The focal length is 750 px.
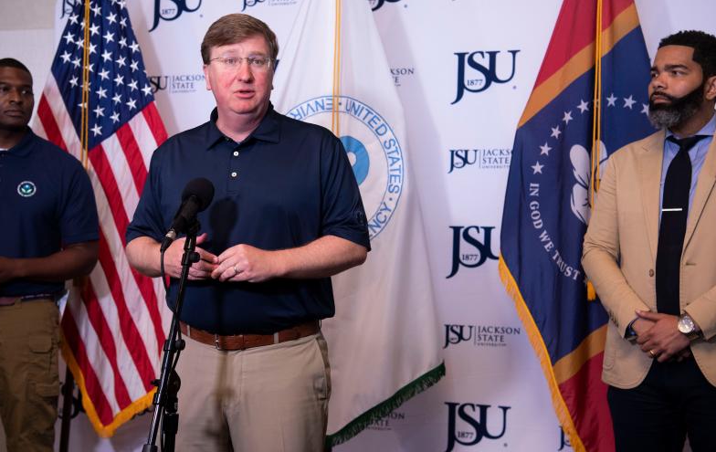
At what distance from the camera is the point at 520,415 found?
3.13 metres

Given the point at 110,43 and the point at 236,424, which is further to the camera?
the point at 110,43

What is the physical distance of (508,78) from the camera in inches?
125

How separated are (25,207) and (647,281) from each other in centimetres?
224

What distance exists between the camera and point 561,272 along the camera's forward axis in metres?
2.75

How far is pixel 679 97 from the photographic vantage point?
2312mm

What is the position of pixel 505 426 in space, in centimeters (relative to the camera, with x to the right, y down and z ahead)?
(62, 85, 314)

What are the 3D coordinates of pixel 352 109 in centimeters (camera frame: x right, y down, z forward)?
(-2, -46, 296)

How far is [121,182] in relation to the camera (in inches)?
125

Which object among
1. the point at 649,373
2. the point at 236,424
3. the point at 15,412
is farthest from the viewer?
the point at 15,412

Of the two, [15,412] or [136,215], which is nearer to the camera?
[136,215]

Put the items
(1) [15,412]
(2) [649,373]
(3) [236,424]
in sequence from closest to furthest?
(3) [236,424] → (2) [649,373] → (1) [15,412]

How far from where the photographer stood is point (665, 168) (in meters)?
2.36

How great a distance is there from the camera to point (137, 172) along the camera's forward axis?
10.3ft

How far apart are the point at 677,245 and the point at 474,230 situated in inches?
41.3

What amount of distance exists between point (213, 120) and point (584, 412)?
1.71 m

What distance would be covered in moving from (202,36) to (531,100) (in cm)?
155

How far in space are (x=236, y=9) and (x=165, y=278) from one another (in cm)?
194

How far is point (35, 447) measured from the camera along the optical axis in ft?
9.11

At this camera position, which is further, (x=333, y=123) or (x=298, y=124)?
(x=333, y=123)

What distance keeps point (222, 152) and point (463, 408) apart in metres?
1.74

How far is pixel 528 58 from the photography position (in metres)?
3.17

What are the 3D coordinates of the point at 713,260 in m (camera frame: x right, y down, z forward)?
(1.04, 0.10, 2.20)
